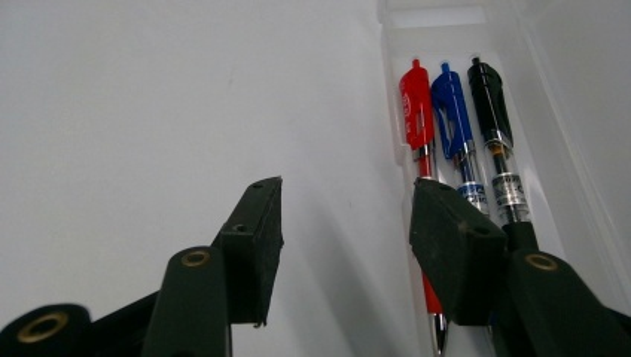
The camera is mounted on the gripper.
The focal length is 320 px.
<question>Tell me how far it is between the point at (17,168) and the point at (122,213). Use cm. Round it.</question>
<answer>7 centimeters</answer>
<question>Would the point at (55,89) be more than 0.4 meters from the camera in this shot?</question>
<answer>Nope</answer>
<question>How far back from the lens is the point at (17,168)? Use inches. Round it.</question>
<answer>7 inches</answer>
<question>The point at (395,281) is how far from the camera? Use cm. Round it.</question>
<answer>14 centimeters</answer>
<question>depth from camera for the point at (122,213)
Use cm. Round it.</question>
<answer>16 centimeters</answer>
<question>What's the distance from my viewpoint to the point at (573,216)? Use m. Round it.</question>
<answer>0.15 meters</answer>
